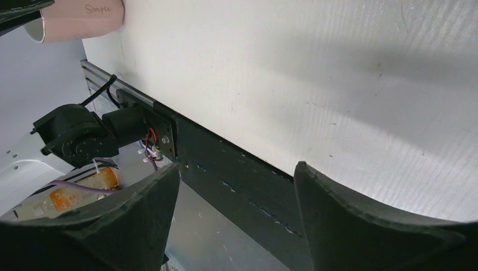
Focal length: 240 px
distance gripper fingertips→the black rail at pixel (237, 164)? 15.4 cm.
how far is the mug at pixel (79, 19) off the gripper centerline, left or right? Left by 20.7 cm.
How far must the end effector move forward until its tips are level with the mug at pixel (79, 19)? 23.8 cm.
